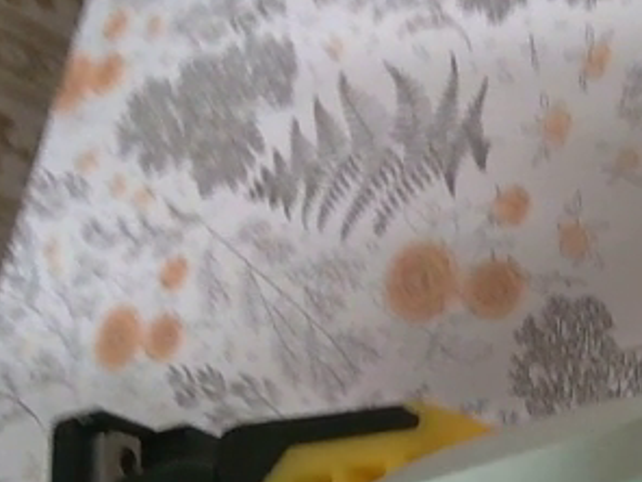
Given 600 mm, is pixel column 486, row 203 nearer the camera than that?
Yes
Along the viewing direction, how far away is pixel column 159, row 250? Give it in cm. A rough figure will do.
Close to 54 cm.
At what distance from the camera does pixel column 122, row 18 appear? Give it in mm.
The depth is 646 mm.
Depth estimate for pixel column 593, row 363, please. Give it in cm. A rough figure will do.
Somewhere near 34 cm.
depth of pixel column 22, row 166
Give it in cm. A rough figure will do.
The camera is 73 cm from pixel column 22, row 166.
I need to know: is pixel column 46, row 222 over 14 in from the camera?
Yes
